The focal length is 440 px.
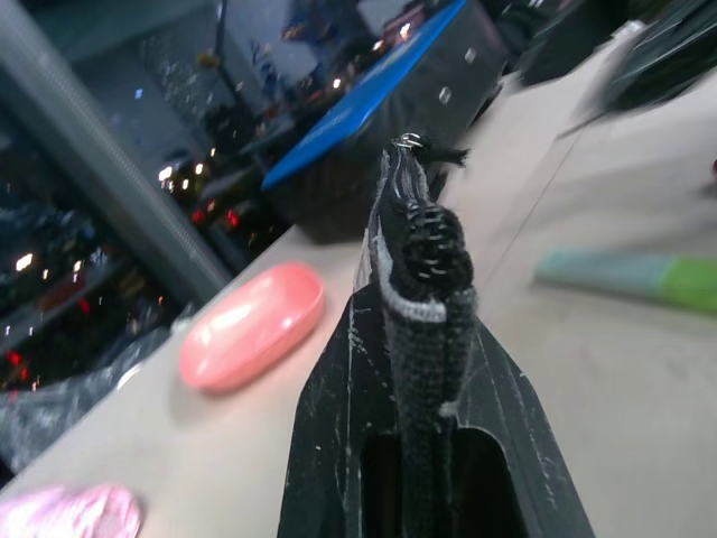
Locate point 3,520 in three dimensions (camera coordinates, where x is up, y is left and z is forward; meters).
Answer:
(-0.172, 0.244, 0.299)

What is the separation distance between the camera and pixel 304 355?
382 mm

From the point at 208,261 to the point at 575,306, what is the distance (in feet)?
3.03

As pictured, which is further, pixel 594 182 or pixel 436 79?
pixel 436 79

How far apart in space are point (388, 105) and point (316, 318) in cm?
22.8

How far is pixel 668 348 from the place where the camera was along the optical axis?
0.677ft

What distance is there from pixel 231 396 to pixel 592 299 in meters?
0.30

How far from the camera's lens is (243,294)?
46.7 cm

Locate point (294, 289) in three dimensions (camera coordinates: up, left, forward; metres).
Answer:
(-0.019, 0.067, 0.452)

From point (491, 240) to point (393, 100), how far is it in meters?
0.19

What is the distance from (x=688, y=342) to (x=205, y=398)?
375 millimetres

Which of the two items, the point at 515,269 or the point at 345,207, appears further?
the point at 345,207

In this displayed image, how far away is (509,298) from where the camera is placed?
295 millimetres

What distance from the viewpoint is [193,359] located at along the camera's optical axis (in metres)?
0.41

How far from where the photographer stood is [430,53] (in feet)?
1.68

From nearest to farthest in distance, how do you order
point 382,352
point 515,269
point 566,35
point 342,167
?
point 382,352, point 566,35, point 515,269, point 342,167

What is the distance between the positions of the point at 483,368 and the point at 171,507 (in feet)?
1.08

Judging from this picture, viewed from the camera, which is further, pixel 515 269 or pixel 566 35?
pixel 515 269

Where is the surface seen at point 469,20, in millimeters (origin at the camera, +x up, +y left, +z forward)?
(333, -146, 581)

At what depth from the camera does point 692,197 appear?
0.28 meters

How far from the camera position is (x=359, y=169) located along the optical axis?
43.7 cm

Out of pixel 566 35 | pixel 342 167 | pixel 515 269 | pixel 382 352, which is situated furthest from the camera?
pixel 342 167

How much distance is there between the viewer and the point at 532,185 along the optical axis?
1.344ft
